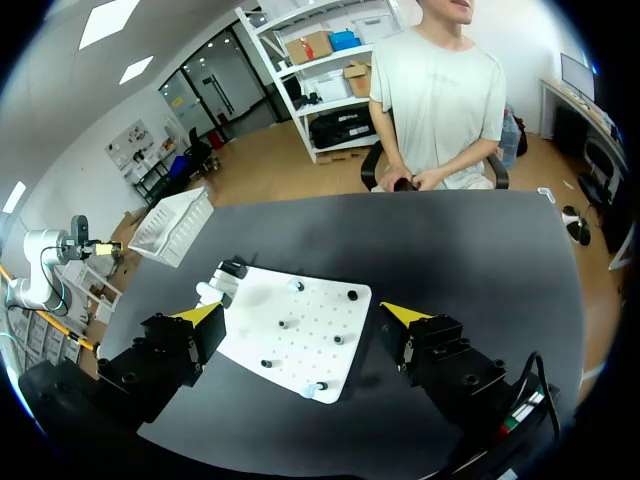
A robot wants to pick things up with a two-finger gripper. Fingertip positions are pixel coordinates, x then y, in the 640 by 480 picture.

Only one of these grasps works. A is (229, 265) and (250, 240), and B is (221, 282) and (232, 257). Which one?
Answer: B

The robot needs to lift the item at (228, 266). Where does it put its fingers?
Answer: [[229, 281], [241, 261]]

